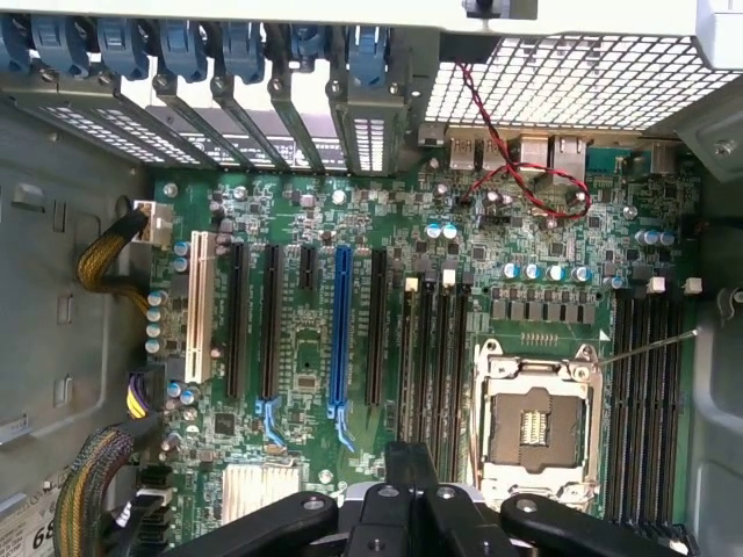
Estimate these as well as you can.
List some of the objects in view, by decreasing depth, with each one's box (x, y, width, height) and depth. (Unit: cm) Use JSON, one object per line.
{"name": "green motherboard", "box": [151, 147, 549, 397], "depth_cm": 26.7}
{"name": "black RAM slot", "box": [397, 291, 20, 150], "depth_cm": 26.6}
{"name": "black PCIe slot", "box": [430, 285, 20, 187], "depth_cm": 26.3}
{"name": "black PCIe slot", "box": [413, 277, 22, 165], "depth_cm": 26.3}
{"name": "black RAM slot", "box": [225, 243, 25, 155], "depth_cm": 26.2}
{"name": "black PCIe slot", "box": [448, 284, 23, 199], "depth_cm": 26.2}
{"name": "black RAM slot", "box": [261, 245, 22, 155], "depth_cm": 26.1}
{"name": "black RAM slot", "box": [298, 246, 19, 44], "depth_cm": 26.1}
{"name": "black PCIe slot", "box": [658, 302, 26, 220], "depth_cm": 26.1}
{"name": "black RAM slot", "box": [366, 249, 22, 157], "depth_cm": 25.9}
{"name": "blue PCIe slot", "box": [327, 246, 27, 205], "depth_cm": 25.8}
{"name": "white PCI slot", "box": [185, 231, 31, 152], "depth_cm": 25.6}
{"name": "blue plastic latch", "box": [290, 26, 37, 47], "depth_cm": 14.9}
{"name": "blue plastic latch", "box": [98, 17, 52, 63], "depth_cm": 14.6}
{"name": "blue plastic latch", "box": [31, 15, 58, 63], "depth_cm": 14.5}
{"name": "blue plastic latch", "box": [222, 22, 43, 63], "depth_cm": 14.5}
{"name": "blue plastic latch", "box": [159, 20, 49, 64], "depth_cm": 14.4}
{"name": "blue plastic latch", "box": [348, 26, 41, 62], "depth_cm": 14.3}

